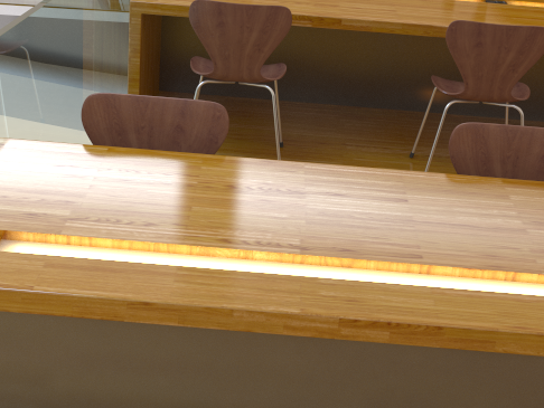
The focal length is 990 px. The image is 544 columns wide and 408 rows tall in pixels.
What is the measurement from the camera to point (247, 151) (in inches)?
166

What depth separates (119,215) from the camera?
2.13m

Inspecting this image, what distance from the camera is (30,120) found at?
3.11m

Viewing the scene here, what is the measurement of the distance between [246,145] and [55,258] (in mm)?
2407

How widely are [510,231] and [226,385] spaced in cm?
75

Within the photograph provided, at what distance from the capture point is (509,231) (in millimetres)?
2216

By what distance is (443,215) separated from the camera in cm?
227

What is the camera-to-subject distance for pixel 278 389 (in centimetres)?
190

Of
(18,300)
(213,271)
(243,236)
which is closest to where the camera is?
(18,300)

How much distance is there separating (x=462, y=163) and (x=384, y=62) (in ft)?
7.40

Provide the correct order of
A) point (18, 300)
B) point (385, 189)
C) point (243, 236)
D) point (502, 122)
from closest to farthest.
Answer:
point (18, 300) < point (243, 236) < point (385, 189) < point (502, 122)

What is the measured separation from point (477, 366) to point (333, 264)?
14.1 inches

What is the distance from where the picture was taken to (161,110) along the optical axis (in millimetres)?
2613

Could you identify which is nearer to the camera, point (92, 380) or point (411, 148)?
point (92, 380)

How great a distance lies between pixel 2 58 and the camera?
2.79 metres

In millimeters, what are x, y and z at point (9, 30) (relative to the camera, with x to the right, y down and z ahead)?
(-753, -497, 2822)

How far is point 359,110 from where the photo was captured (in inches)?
191

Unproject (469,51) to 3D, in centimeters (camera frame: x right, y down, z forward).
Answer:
(75, -57, 376)

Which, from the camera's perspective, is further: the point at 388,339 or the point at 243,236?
the point at 243,236

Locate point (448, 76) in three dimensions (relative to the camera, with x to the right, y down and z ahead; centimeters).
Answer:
(86, -62, 483)

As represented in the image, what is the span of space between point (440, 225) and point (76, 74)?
1.82 m

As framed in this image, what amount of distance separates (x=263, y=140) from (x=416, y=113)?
0.92 m

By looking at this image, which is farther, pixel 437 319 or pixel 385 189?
pixel 385 189
